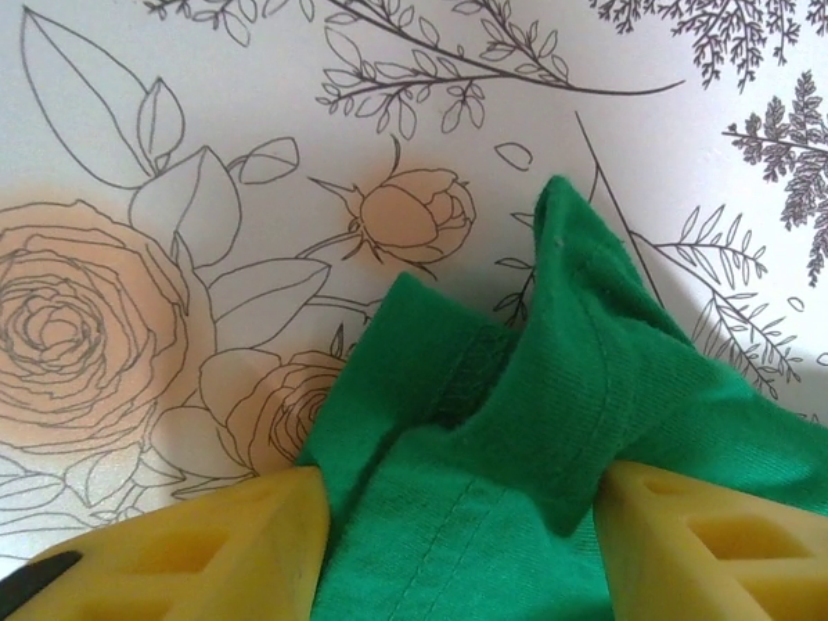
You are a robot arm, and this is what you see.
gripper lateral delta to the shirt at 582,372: Right by 1.9 centimeters
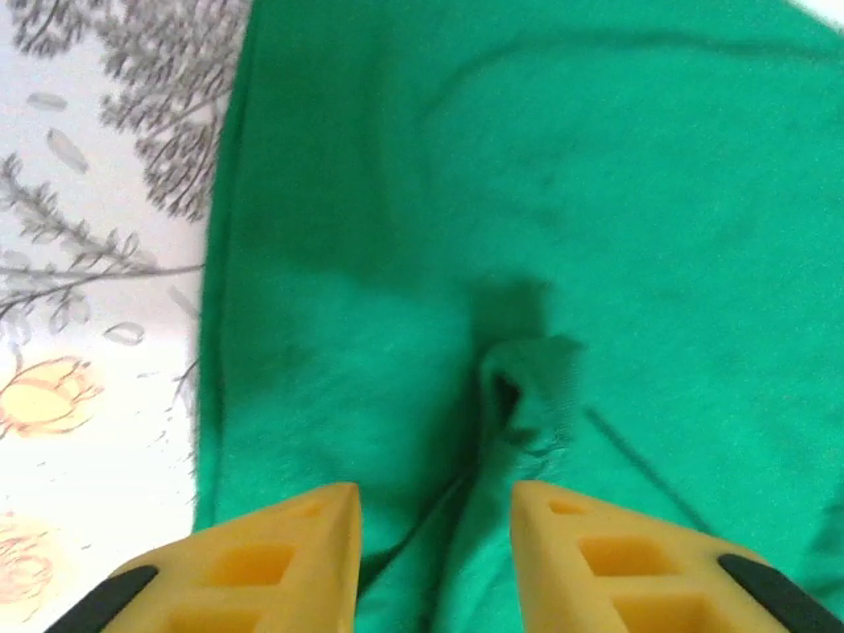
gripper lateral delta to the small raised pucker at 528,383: Right by 2.0 centimeters
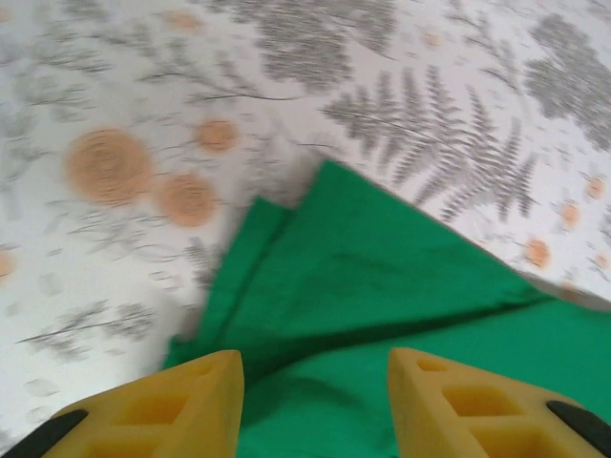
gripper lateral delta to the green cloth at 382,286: Right by 3.8 centimeters
